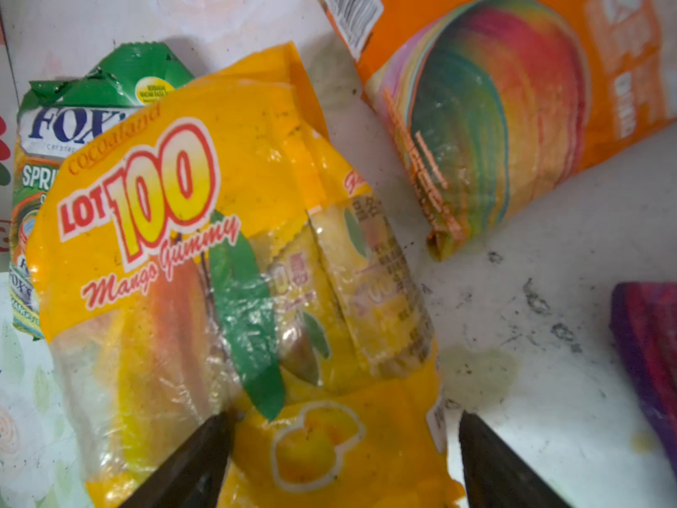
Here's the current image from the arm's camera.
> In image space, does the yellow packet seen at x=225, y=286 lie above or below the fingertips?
above
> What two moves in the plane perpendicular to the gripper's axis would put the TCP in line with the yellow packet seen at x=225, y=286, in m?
left: 0.034 meters, up: 0.045 meters
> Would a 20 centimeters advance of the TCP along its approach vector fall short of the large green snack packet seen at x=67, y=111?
no
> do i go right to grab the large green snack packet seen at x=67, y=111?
no
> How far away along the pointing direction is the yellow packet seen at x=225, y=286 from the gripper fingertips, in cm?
1.2 centimeters
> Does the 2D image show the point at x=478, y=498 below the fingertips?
yes
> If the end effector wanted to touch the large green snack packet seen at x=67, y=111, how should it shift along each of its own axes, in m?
left: 0.142 meters, up: 0.089 meters, forward: 0.109 meters
